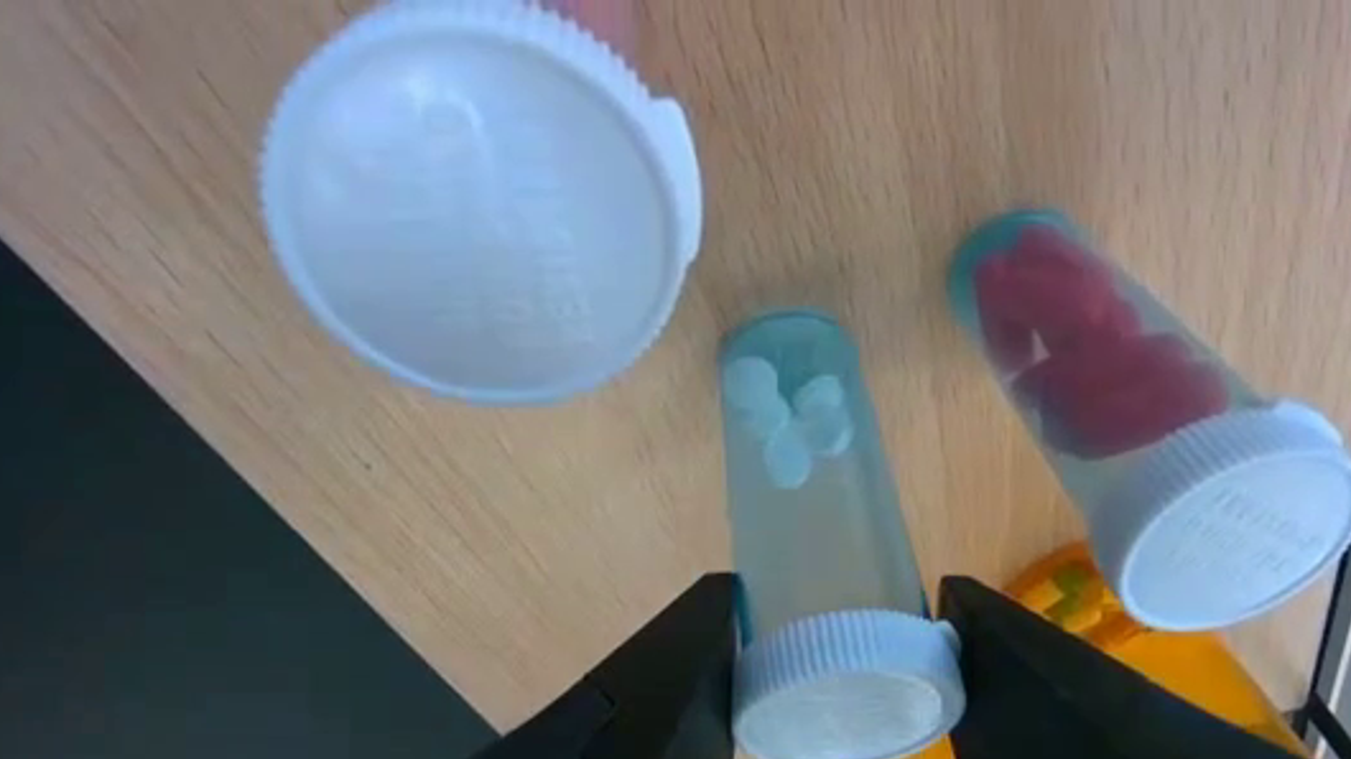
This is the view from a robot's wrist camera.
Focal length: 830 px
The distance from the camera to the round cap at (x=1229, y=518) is 3 inches.
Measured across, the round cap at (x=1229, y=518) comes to 1 inch.
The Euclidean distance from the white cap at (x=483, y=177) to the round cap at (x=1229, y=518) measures 3 inches.
